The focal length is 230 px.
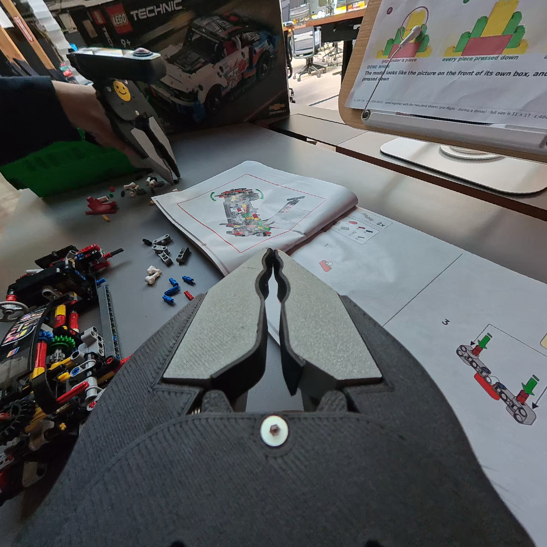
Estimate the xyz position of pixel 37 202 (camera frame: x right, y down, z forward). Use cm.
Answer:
(-50.9, -15.4, 49.4)

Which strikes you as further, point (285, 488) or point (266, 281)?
point (266, 281)

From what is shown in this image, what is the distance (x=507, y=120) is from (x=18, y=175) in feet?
2.52

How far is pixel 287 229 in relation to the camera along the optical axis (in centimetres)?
27.0

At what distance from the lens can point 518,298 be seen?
0.18 metres

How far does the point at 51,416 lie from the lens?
156mm

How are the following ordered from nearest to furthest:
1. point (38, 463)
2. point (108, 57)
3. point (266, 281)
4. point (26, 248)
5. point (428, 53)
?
point (266, 281) < point (38, 463) < point (428, 53) < point (108, 57) < point (26, 248)

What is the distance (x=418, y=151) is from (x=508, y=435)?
0.38m

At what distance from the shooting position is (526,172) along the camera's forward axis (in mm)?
285

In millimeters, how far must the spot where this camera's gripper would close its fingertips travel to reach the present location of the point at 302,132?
489

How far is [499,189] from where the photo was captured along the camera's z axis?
27.1 centimetres

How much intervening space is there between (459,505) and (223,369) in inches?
2.17

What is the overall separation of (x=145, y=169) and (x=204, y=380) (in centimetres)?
59.0

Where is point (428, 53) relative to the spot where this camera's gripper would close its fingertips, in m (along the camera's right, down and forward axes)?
(0.177, -0.237, 0.109)

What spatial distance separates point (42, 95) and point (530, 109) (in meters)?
0.58

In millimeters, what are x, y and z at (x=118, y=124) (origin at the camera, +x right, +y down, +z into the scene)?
(-230, -221, 339)

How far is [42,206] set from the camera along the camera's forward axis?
0.47 m

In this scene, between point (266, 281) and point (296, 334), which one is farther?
point (266, 281)

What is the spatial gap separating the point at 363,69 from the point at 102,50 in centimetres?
35.4

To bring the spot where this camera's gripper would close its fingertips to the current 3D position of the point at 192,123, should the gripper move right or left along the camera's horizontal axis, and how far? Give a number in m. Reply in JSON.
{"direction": "left", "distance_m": 0.231}

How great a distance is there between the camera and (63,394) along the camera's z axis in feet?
0.46

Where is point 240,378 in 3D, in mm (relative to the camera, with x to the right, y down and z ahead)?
(-10, 31, 69)

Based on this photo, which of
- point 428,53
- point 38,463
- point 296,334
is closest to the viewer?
point 296,334

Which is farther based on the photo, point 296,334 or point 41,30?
point 41,30

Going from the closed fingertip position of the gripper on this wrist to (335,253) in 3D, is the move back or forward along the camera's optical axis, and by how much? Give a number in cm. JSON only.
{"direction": "forward", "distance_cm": 8.8}

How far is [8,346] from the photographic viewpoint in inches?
6.28

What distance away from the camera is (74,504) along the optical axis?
4.3 centimetres
